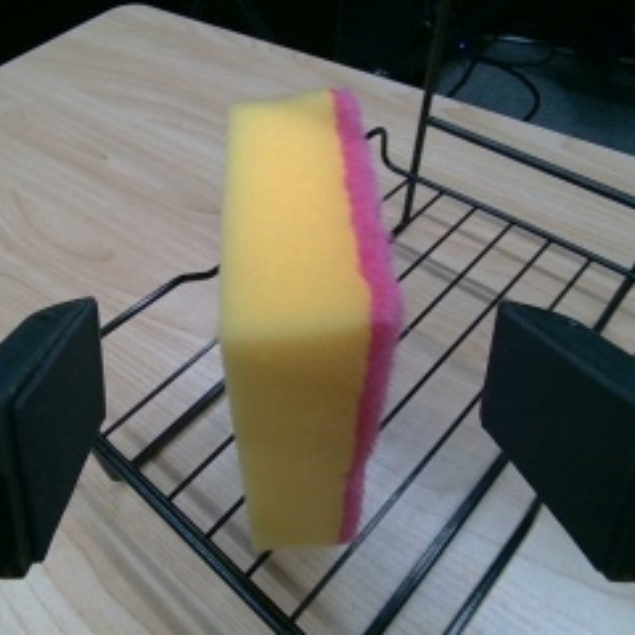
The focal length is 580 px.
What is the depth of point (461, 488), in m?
0.215
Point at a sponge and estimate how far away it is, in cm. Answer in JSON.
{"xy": [302, 318], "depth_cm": 9.0}
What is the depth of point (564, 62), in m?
1.599
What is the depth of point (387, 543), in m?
0.205
